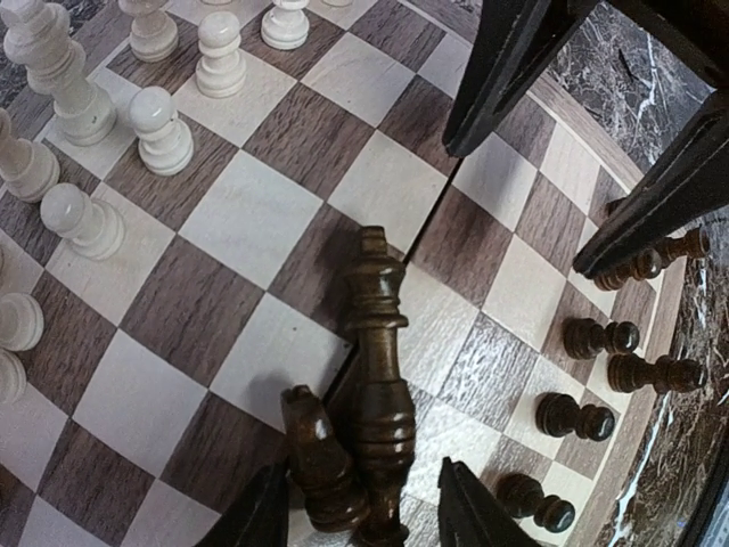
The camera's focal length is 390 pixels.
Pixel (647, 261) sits 11.3 centimeters from the camera.
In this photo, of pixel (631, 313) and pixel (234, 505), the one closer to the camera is pixel (234, 505).
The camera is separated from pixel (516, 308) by 12.3 centimeters.
